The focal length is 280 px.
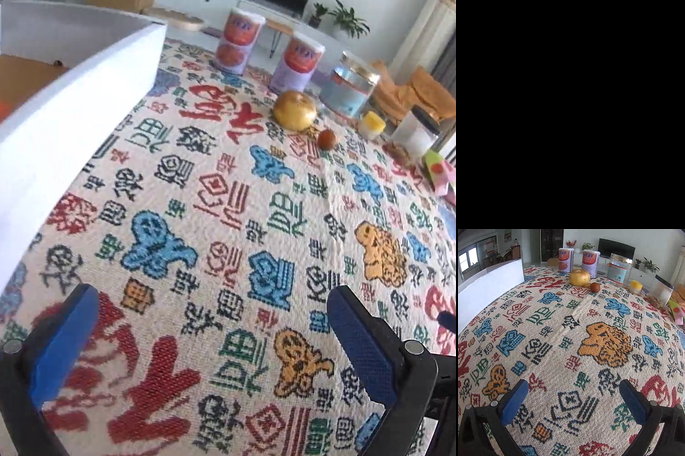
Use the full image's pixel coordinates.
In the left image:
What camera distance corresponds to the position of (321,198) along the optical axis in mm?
329

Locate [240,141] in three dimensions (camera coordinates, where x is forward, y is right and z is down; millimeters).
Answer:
(340, 16, -107)

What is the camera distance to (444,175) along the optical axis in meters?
0.468

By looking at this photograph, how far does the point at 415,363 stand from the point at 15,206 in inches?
8.37

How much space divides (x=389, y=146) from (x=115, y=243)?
0.562 metres

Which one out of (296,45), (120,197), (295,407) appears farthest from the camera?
(296,45)

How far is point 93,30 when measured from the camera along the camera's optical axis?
0.271 meters

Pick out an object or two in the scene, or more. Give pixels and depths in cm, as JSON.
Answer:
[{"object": "white box", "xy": [1, 160], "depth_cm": 11.2}]

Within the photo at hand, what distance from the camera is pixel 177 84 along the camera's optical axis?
0.373m

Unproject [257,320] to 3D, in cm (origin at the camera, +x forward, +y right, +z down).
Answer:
(21.4, 2.4, 7.3)

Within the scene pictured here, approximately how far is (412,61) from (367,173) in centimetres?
258.6

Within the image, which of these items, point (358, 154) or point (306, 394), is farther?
point (358, 154)

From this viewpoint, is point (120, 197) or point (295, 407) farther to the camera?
point (120, 197)

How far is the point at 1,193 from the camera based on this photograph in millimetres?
121

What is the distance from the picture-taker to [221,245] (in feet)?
0.796

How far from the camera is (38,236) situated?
0.609 feet

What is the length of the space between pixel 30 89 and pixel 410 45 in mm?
2999

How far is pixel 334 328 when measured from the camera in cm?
10.6
